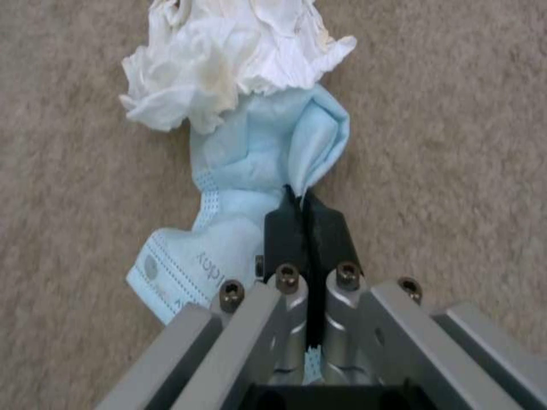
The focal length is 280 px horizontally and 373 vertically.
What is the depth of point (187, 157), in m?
0.137
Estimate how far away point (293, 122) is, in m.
0.124
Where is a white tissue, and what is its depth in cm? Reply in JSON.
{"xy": [213, 50], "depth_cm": 11.8}
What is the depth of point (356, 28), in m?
0.141
